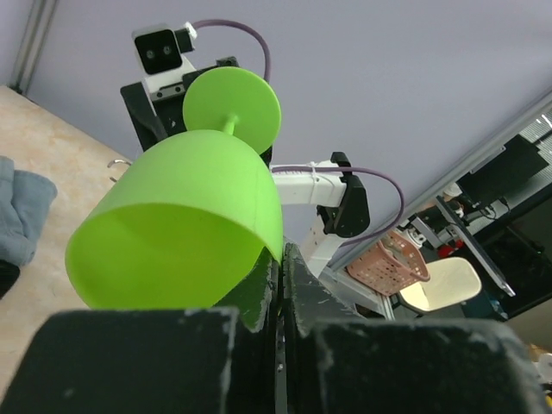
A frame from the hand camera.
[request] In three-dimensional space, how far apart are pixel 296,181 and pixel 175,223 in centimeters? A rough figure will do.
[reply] 34 centimetres.
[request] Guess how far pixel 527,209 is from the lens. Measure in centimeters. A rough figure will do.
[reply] 419 centimetres.
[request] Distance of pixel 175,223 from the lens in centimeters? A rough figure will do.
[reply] 17 centimetres.
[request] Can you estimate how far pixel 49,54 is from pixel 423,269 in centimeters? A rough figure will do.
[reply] 131 centimetres.
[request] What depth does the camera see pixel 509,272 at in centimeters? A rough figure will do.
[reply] 415 centimetres.
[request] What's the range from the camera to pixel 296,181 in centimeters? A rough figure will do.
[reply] 50 centimetres.
